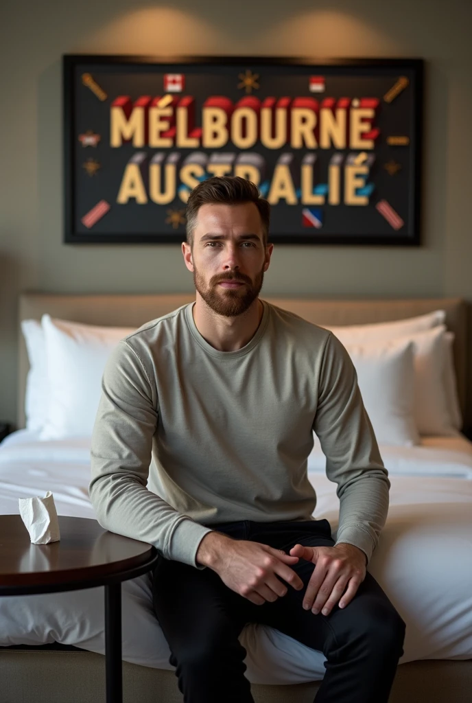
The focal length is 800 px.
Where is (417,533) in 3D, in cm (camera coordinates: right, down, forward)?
(42, 42, 187)

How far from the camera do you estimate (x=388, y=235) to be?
11.7ft

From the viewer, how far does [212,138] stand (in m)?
3.51

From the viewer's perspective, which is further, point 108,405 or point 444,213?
point 444,213

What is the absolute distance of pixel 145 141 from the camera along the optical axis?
11.6 ft

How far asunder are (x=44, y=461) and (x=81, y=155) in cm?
144

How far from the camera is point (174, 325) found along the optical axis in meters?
1.91

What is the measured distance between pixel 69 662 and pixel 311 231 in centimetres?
229

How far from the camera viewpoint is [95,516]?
2148 mm

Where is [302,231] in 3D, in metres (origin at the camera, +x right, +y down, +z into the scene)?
(0.30, -0.53, 3.57)

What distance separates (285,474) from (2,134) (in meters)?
2.39

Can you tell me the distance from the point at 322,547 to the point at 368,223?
2.21 meters

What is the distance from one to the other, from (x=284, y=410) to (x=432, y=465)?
1.07 meters

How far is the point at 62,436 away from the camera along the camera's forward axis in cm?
307

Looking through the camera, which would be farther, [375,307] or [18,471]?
[375,307]

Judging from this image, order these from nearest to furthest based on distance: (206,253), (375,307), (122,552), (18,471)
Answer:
(122,552), (206,253), (18,471), (375,307)

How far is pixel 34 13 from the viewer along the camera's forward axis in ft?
11.5

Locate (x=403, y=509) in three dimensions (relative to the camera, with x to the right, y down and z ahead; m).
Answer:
(0.43, 0.41, 2.08)

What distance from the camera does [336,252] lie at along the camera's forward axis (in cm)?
360

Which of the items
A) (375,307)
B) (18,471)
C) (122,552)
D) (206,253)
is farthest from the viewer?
(375,307)

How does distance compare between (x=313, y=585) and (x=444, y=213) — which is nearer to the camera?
(x=313, y=585)

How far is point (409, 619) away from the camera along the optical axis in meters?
1.74

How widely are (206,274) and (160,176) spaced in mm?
1797
